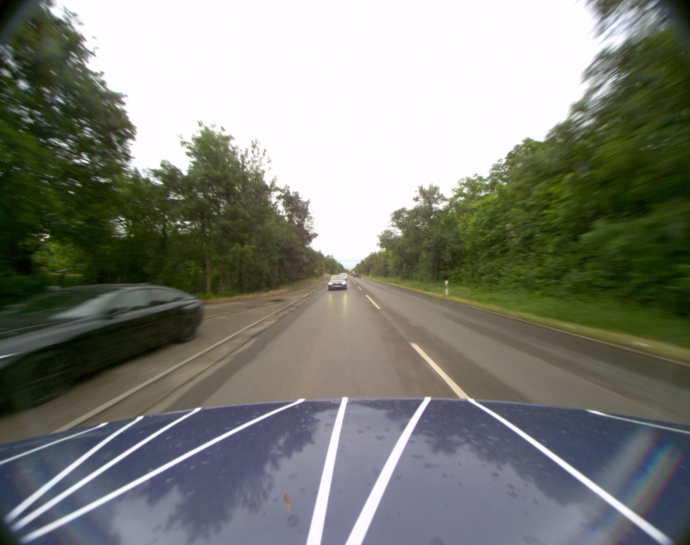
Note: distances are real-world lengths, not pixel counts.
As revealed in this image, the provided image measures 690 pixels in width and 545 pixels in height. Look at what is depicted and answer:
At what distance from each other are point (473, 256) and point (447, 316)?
44.6 ft

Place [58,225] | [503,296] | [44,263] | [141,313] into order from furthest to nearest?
[44,263] > [503,296] > [58,225] > [141,313]

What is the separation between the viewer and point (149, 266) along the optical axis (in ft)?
57.5

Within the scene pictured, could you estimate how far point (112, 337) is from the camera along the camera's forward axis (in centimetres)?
399

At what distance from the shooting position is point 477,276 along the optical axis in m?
17.9

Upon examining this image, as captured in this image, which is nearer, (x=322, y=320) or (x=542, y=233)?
(x=322, y=320)

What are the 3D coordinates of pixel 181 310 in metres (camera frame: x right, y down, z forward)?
(-3.81, 0.90, 5.70)

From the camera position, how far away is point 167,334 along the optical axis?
17.0 ft

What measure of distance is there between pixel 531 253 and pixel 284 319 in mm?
14183

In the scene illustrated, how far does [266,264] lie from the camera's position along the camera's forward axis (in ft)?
63.1

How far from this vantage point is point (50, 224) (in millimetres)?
9973

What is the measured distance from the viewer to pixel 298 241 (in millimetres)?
23983

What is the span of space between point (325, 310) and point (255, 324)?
3611 mm

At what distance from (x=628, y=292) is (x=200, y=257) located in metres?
26.3

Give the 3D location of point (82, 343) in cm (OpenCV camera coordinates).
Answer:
(-374, 101, 349)

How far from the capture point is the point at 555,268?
36.8ft

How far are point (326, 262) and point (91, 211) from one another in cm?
5561

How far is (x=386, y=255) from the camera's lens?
57.0m

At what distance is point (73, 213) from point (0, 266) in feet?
26.7

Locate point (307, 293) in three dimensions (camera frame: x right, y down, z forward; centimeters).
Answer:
(-317, 179, 2104)

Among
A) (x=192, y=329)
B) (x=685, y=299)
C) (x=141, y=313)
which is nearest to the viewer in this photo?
(x=141, y=313)

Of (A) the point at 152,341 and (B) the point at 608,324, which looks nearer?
(A) the point at 152,341

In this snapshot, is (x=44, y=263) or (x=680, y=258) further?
(x=44, y=263)
